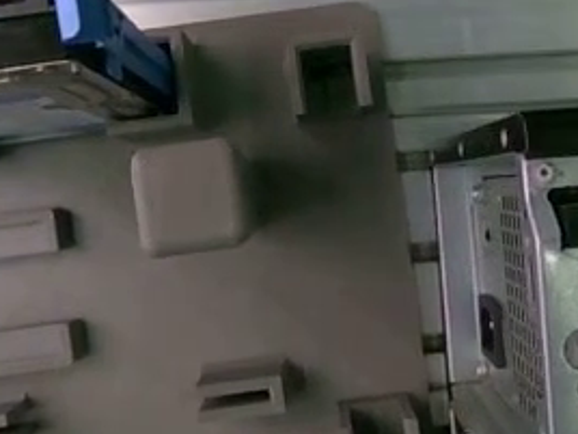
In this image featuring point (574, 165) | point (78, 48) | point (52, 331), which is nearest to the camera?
point (574, 165)

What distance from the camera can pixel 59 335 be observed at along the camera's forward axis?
35.9 centimetres

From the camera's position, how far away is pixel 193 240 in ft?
0.75

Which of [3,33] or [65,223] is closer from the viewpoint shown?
[3,33]

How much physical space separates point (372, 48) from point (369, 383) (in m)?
0.14

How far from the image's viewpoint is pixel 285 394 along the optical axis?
0.37 meters

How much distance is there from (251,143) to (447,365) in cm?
12.7

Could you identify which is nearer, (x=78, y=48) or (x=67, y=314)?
(x=78, y=48)

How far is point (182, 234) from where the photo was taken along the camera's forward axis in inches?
8.97

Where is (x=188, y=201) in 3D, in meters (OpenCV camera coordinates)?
(-0.026, -0.004, 0.227)

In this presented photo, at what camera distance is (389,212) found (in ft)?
1.20

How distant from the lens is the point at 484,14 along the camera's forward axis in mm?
367

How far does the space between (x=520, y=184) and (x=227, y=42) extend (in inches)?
7.50

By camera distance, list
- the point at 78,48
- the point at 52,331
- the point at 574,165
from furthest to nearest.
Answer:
the point at 52,331, the point at 78,48, the point at 574,165

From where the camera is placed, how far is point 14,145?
36.6cm

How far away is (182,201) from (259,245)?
0.462 ft

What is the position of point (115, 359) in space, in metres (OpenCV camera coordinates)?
(-0.073, 0.060, 0.369)

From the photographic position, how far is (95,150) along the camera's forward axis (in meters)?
0.37

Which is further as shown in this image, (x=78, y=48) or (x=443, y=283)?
(x=443, y=283)

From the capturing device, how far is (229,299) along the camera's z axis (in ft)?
1.21

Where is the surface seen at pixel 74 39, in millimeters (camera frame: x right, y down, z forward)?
(-52, -43, 209)

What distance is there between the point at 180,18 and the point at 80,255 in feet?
0.36

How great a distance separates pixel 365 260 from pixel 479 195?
0.06 m
